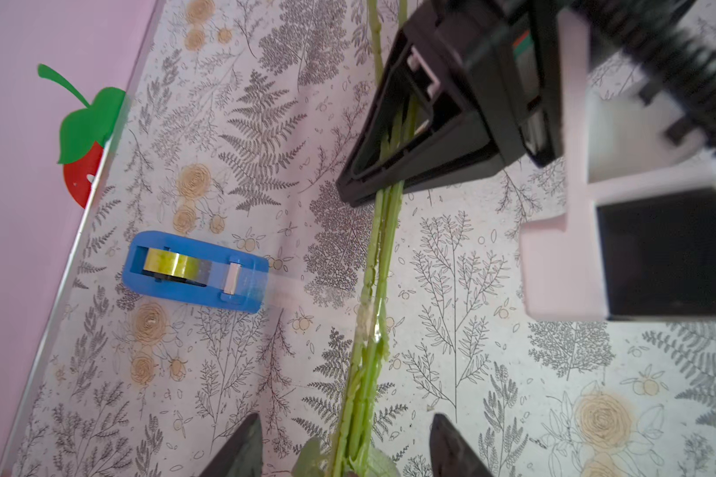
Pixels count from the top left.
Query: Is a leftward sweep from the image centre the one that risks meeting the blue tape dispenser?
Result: yes
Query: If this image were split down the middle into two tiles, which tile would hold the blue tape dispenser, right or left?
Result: left
